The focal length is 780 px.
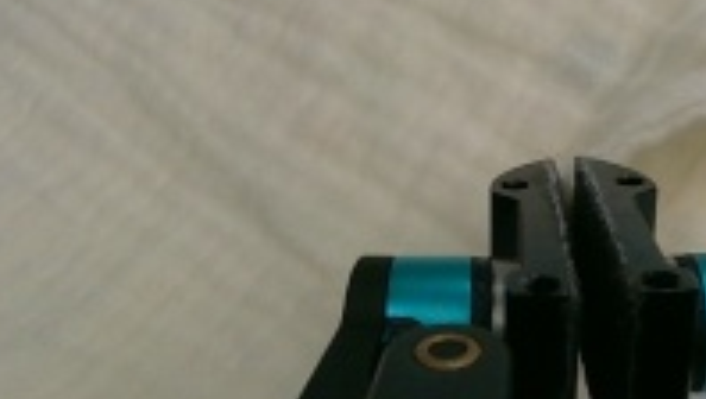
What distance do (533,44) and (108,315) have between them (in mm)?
90

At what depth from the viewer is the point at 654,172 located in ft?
0.389

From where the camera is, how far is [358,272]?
88 millimetres

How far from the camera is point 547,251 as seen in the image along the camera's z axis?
0.267 ft

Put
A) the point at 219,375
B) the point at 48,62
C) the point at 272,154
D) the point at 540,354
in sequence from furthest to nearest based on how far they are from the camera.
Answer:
the point at 48,62 → the point at 272,154 → the point at 219,375 → the point at 540,354

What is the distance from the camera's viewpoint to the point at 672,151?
11.9 centimetres

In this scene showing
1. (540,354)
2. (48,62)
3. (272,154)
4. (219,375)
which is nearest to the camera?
(540,354)

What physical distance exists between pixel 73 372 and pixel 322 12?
8.3cm

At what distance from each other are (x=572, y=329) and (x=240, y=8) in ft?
0.389

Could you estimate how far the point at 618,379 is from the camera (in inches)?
3.02

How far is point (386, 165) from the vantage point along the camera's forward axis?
0.144 m

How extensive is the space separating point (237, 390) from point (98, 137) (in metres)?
0.063

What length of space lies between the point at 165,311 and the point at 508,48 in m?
0.078

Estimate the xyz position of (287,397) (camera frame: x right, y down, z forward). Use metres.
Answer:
(-0.010, 0.031, 0.125)

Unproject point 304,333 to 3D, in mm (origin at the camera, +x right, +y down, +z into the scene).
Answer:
(-7, 22, 130)

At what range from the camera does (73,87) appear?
0.563 ft

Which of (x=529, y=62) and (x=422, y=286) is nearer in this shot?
(x=422, y=286)

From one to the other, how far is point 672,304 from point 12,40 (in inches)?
6.26

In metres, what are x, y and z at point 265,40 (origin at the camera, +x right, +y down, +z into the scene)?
(-0.017, -0.033, 0.164)

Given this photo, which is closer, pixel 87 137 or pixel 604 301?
pixel 604 301

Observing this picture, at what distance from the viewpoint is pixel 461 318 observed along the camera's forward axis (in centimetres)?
8.2

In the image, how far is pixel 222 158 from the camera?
153 mm

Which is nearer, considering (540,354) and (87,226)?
(540,354)
